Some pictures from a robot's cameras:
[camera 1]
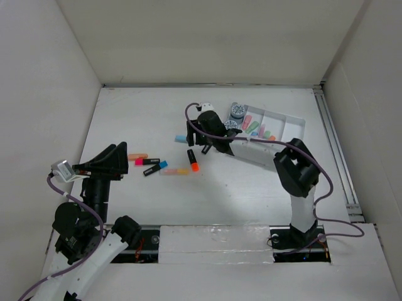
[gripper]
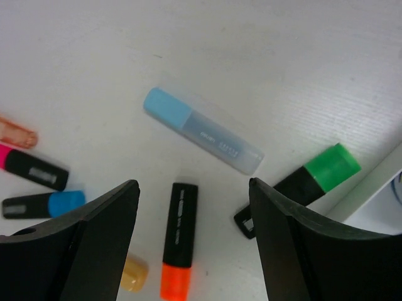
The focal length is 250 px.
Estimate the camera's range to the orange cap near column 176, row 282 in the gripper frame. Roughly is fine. Roughly 217 mm.
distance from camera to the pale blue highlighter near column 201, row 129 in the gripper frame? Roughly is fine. Roughly 212 mm.
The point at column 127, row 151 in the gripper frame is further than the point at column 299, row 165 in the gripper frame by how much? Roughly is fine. Roughly 40 mm.
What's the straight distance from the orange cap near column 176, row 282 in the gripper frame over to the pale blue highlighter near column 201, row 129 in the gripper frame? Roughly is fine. Roughly 135 mm.
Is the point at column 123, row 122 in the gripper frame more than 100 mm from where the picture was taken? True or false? True.
